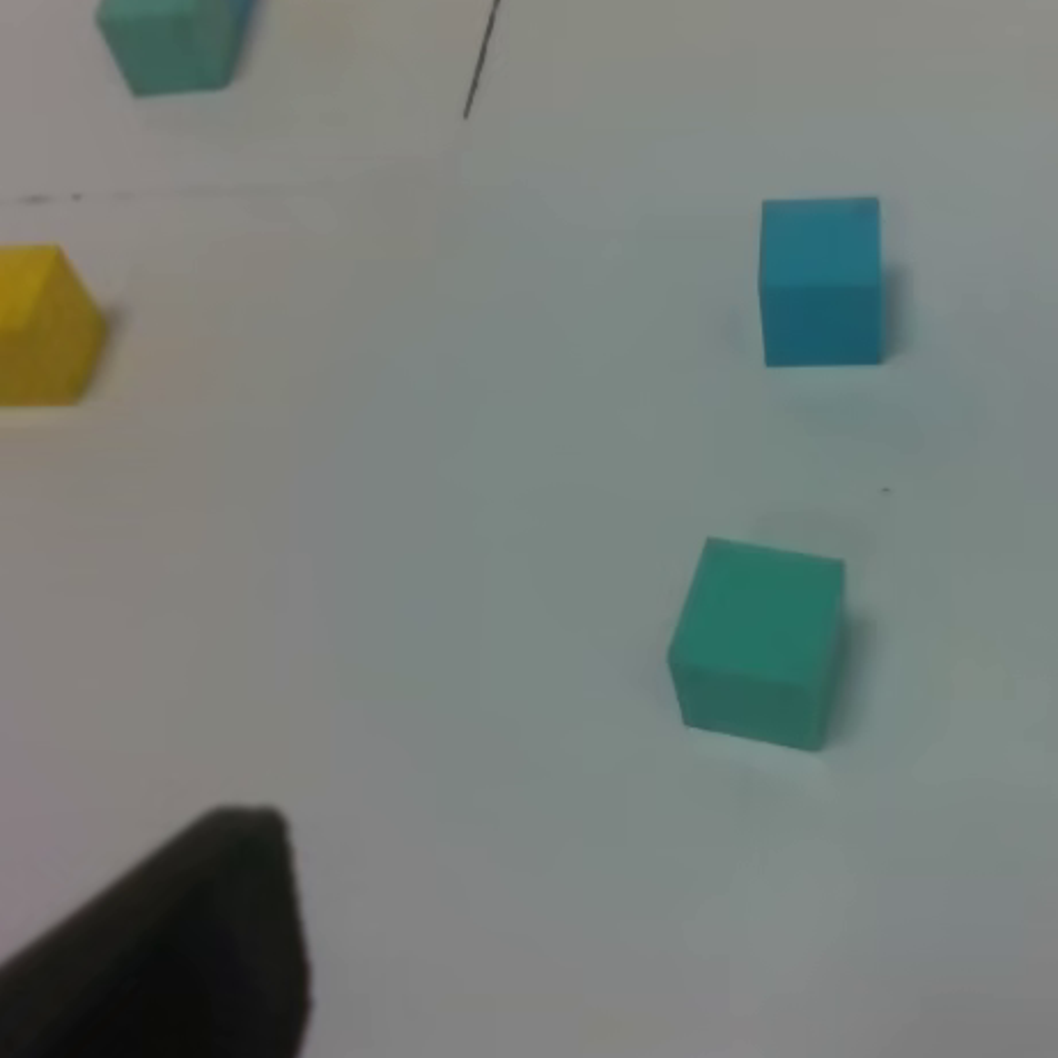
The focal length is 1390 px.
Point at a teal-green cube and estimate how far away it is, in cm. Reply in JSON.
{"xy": [758, 643], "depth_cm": 36.4}
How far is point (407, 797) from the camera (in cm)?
38.9
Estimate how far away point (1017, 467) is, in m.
0.452
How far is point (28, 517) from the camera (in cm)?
45.8
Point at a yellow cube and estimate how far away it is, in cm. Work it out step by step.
Position in the image: (40, 324)
Edges: (51, 246), (51, 405)
Size in the image = 405 - 246 = 159 px
Physical size: about 5.5 cm
Distance from the camera = focal length * physical size / size in the image = 1390 * 5.5 / 159 = 48.1 cm
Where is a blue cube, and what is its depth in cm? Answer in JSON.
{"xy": [822, 281], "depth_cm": 45.0}
